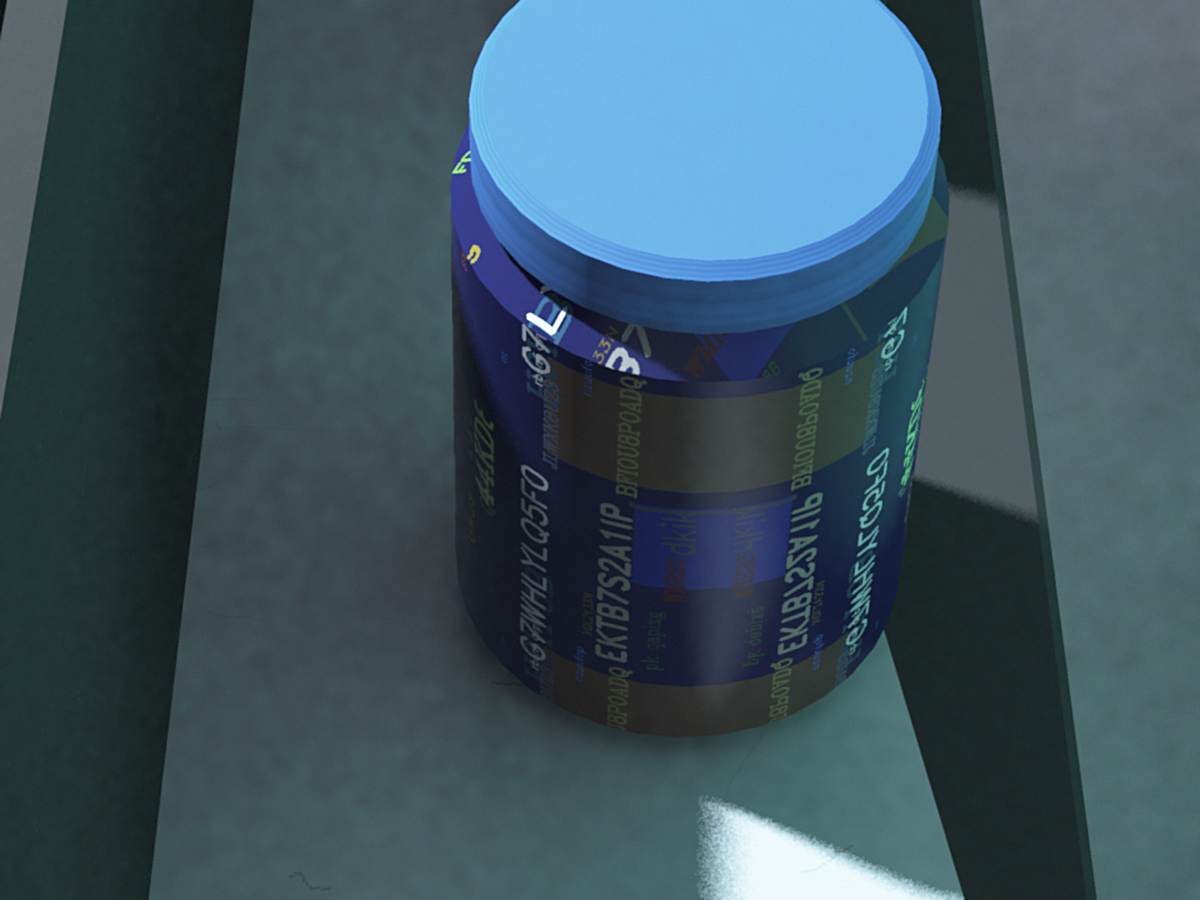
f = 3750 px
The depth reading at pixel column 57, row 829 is 47.3 centimetres.
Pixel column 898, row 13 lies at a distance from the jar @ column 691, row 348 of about 19.8 centimetres.
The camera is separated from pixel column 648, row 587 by 56.0 centimetres.
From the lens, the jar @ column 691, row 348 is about 52.1 centimetres away.
